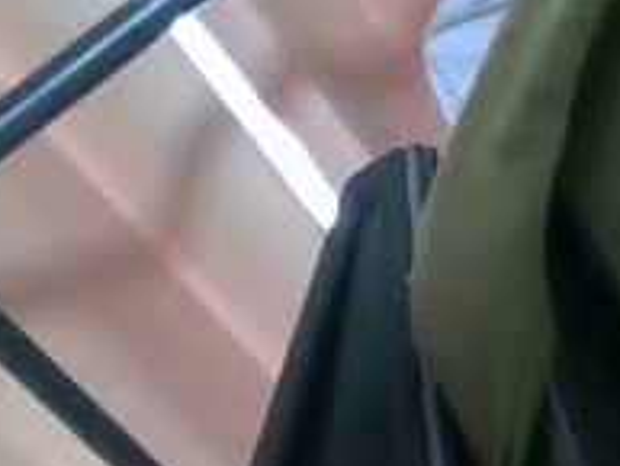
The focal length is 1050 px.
Q1. how far is pixel <65, 120> from pixel <216, 40> in real life
I need it in inches. Roughly is fine. Reply in plain English.
A1. As the crow flies, pixel <216, 40> to pixel <65, 120> is 5 in.

Q2. How far from the camera would you say pixel <69, 332> is (inches)? Roughly is fine. Reply in plain English.
A2. The estimated depth of pixel <69, 332> from the camera is 30 in.

Q3. Range to pixel <65, 120> (inches)? Roughly is fine. Reply in plain English.
A3. Looking through the camera, pixel <65, 120> is about 29 in away.

